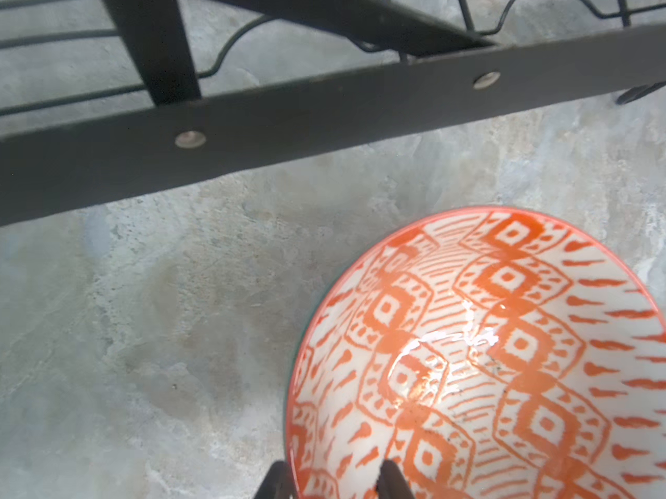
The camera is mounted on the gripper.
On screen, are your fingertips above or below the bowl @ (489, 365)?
In the picture, the fingertips are below the bowl @ (489, 365).

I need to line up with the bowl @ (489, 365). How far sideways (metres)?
Maybe 0.063m right.

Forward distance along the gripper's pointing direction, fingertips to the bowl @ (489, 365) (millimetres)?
Roughly 49mm.

